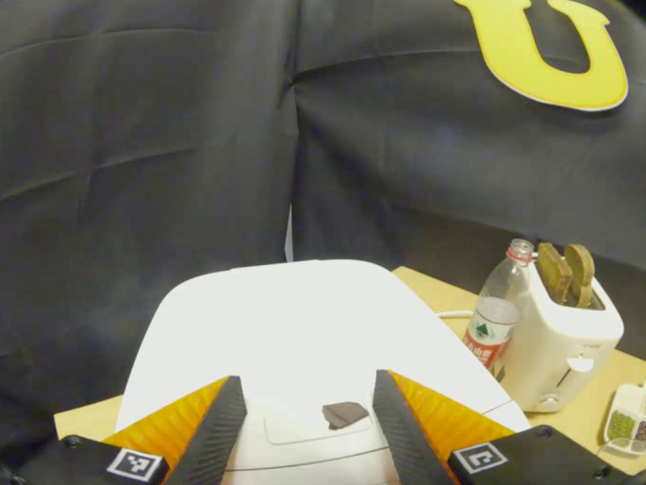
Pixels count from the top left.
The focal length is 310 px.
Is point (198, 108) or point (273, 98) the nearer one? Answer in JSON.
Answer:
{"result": "point (198, 108)"}
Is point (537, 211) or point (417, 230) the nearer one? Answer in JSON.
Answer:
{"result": "point (537, 211)"}
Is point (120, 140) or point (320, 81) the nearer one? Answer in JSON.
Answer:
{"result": "point (120, 140)"}
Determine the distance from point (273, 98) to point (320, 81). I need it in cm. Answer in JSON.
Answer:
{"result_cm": 13.5}
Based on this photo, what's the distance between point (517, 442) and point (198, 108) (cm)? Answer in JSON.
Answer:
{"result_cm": 79.3}
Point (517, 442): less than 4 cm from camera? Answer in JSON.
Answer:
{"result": false}
